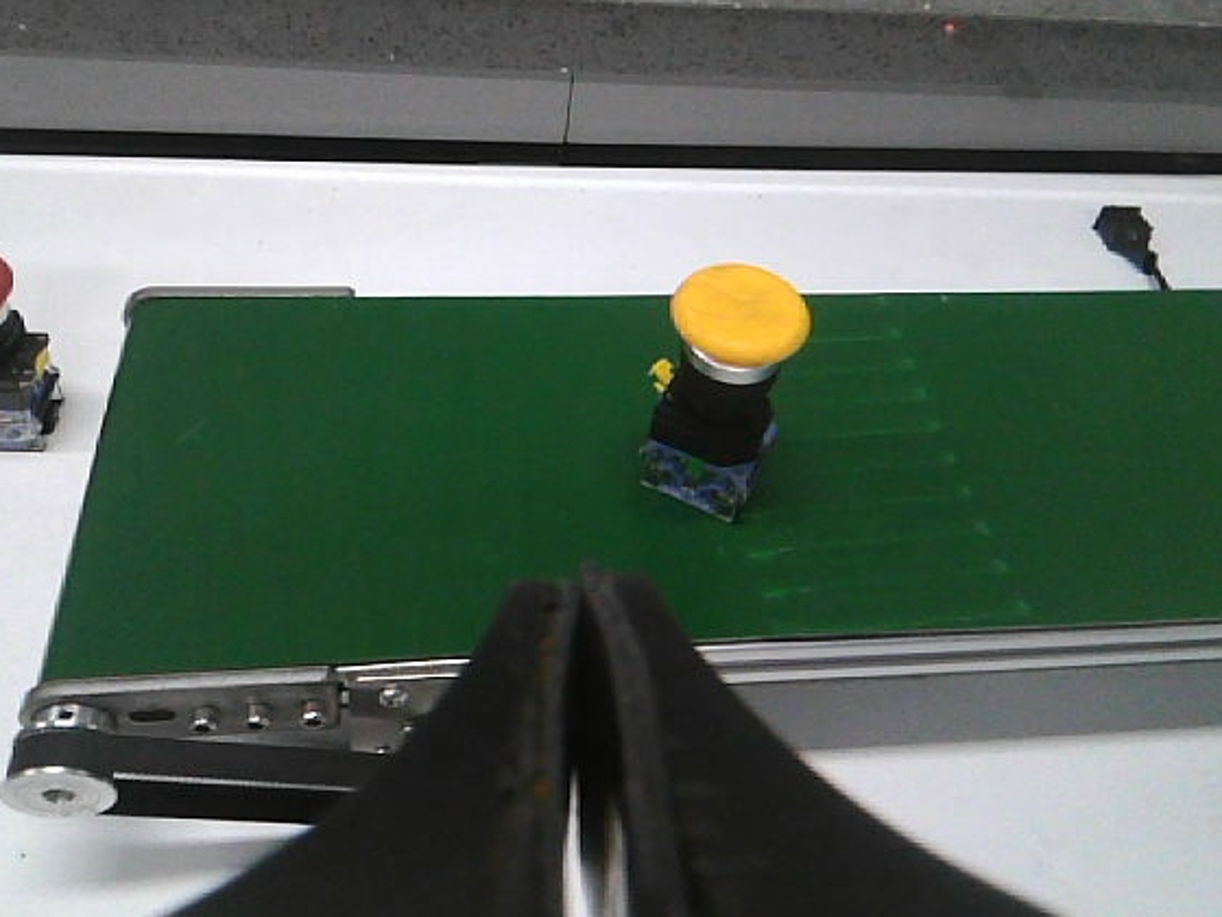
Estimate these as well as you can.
Ignore everything else; how wide is the yellow button at <736, 313>, in cm?

Roughly 3.8 cm.

